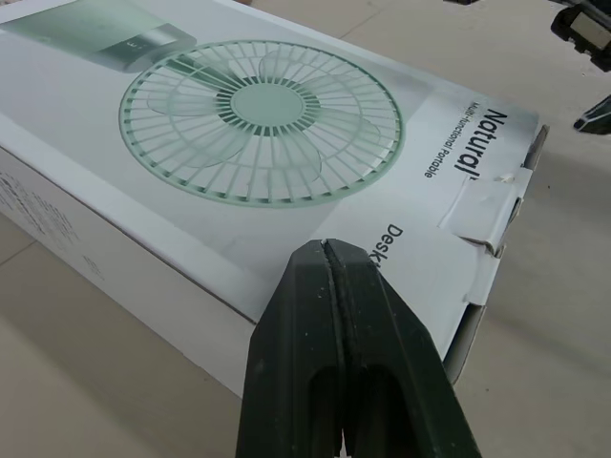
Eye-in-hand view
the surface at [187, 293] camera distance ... 4.3 inches
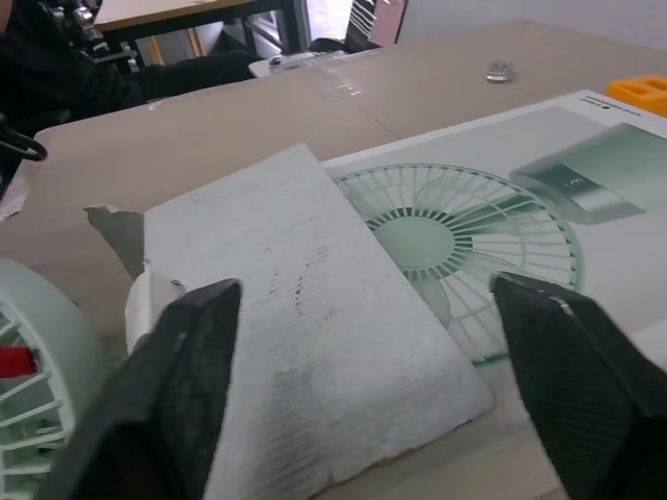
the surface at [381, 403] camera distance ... 4.1 inches
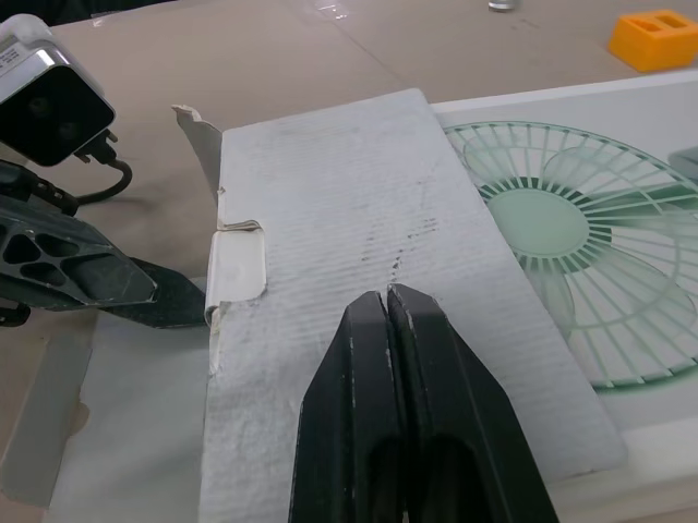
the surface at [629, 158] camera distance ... 5.6 inches
